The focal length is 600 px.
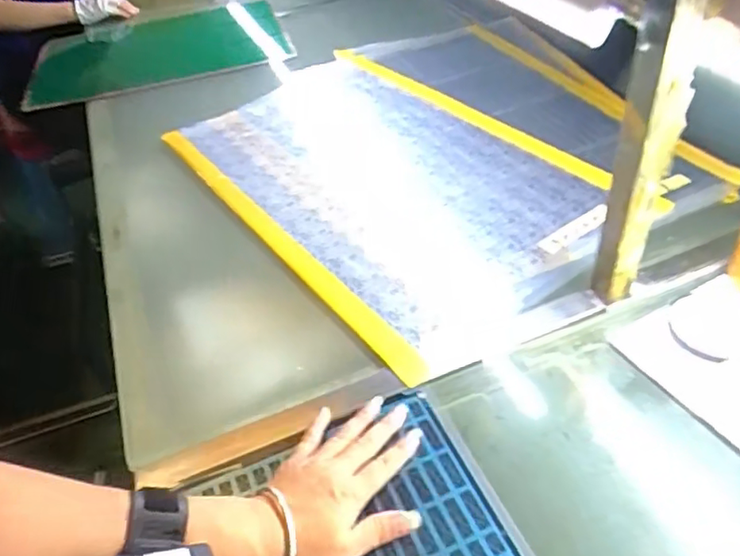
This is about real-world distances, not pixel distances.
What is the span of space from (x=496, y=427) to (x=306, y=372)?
0.20 m

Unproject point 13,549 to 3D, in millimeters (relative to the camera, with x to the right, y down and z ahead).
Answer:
(-201, 153, 336)

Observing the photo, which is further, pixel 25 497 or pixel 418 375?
pixel 418 375

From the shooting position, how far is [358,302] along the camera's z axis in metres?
0.65

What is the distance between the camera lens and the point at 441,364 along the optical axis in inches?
22.83

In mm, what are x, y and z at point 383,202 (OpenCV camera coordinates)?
(18, -97, 767)

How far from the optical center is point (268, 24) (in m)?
1.38

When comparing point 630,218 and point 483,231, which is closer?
point 630,218

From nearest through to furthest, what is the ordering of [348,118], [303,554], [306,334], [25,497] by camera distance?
1. [25,497]
2. [303,554]
3. [306,334]
4. [348,118]

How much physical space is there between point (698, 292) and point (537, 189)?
234 millimetres

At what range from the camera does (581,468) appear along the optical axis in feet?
1.62

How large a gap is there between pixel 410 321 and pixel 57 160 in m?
1.54

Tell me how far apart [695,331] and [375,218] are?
37.6 centimetres

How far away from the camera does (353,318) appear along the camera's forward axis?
0.64 meters

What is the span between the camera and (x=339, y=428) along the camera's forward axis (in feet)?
1.72

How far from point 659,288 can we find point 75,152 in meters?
1.63

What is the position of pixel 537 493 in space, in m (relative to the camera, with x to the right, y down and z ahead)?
(0.136, 0.176, 0.486)

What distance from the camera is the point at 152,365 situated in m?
0.67

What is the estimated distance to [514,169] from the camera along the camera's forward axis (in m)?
0.81

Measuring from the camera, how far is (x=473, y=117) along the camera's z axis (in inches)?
35.82

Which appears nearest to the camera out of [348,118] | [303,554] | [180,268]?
[303,554]

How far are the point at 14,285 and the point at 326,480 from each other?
1.46m

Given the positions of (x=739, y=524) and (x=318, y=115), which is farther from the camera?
(x=318, y=115)
